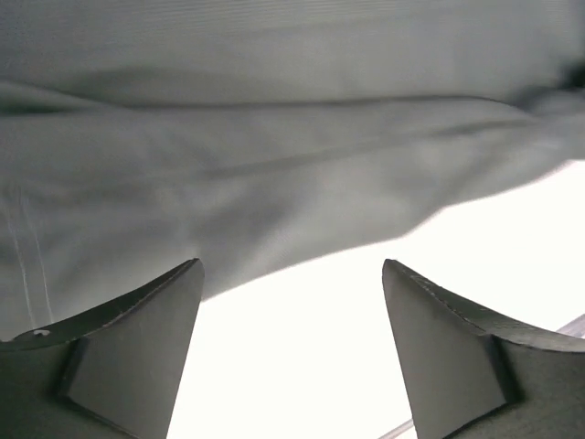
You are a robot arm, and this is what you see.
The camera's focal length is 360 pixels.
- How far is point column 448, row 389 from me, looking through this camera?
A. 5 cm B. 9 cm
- B.
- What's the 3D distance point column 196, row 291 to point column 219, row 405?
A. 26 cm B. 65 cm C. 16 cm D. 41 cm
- C.
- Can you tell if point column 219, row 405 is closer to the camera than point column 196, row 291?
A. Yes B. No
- B.
